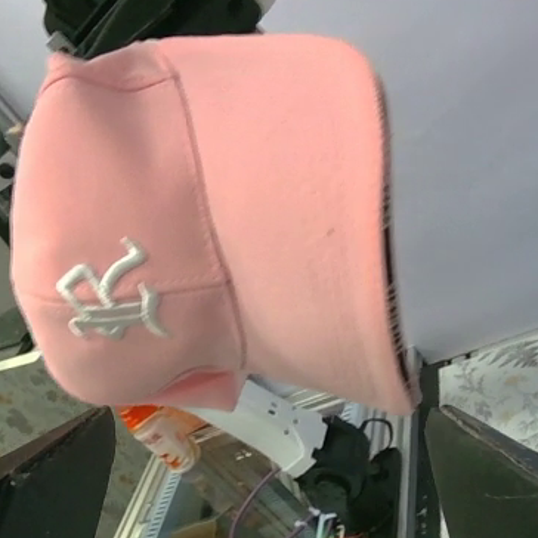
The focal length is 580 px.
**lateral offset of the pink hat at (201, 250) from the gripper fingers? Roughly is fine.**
Left 3 centimetres

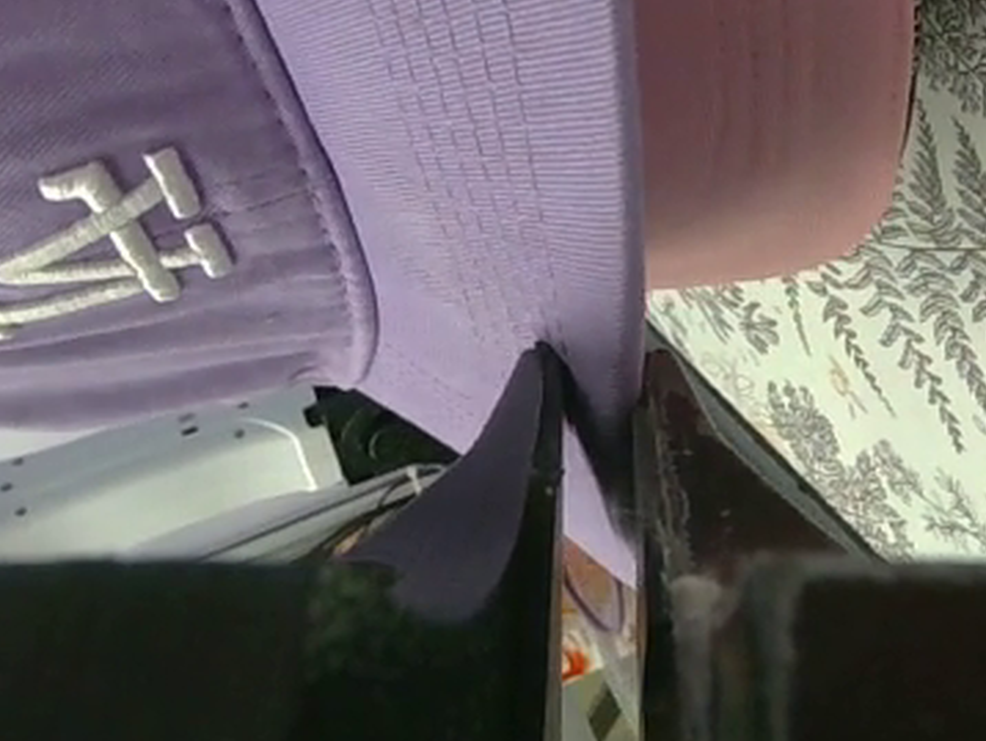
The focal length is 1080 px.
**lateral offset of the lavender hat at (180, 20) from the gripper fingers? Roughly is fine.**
Left 6 centimetres

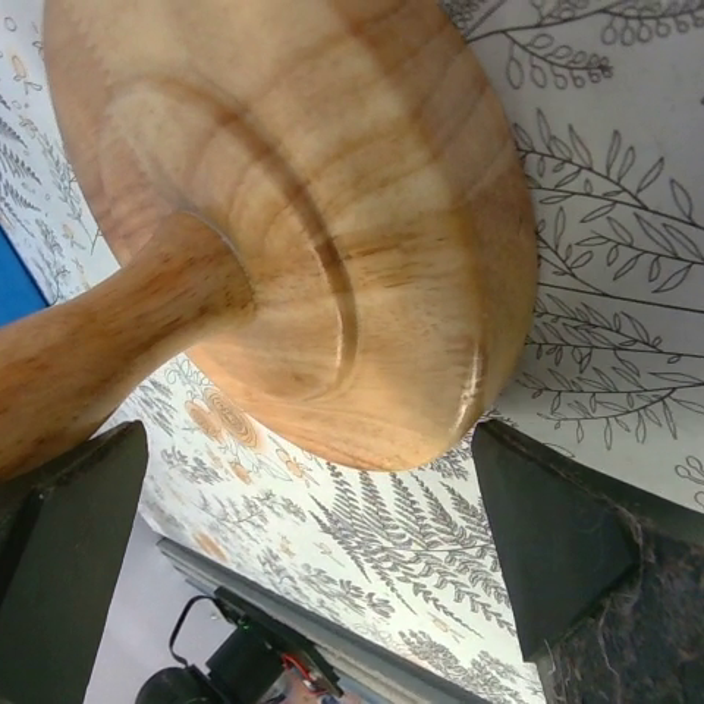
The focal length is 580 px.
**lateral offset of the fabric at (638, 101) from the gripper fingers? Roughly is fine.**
Right 5 centimetres

